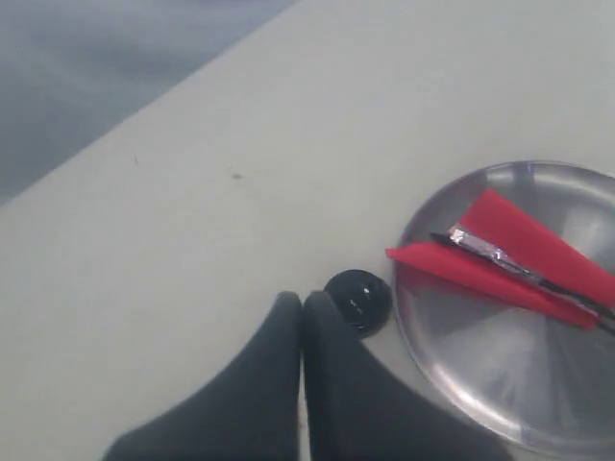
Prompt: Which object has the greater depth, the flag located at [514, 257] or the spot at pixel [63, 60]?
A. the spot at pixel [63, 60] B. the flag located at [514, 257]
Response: A.

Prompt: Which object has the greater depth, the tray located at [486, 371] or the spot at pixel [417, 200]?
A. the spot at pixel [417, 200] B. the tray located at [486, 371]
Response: A.

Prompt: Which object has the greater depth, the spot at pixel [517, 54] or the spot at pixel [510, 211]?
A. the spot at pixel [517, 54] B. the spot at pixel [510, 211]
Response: A.

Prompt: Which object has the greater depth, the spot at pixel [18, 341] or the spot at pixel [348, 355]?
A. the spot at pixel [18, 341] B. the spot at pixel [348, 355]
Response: A.

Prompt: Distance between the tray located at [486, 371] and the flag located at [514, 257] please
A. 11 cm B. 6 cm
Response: A.

